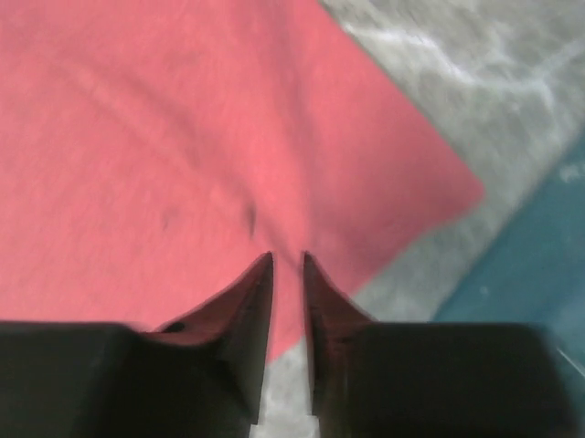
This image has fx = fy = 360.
**Question:** How far is point (174, 108) from me, looking through this camera?
(1) 3 inches (2) 7 inches (3) 14 inches (4) 2 inches
**Answer:** 2

**Question:** How far does the camera sit from point (516, 58)?
(1) 7 inches (2) 3 inches
**Answer:** 1

**Question:** the depth at point (41, 152)?
(1) 4 inches (2) 7 inches (3) 5 inches (4) 10 inches
**Answer:** 2

**Question:** the depth at point (196, 192)?
(1) 2 inches (2) 4 inches (3) 8 inches
**Answer:** 3

**Question:** Could you work out the distance between point (174, 108) and point (196, 192)?
**Answer:** 2 inches

**Question:** I need the actual distance from point (450, 118) to point (532, 148), not the on-screen one.
**Answer:** 2 inches

**Question:** What is the depth value of point (532, 148)?
(1) 21 inches (2) 5 inches (3) 13 inches (4) 8 inches
**Answer:** 4

**Question:** Based on this photo, what's the distance between point (530, 85) and point (41, 152)?
(1) 5 inches (2) 20 inches (3) 10 inches
**Answer:** 3

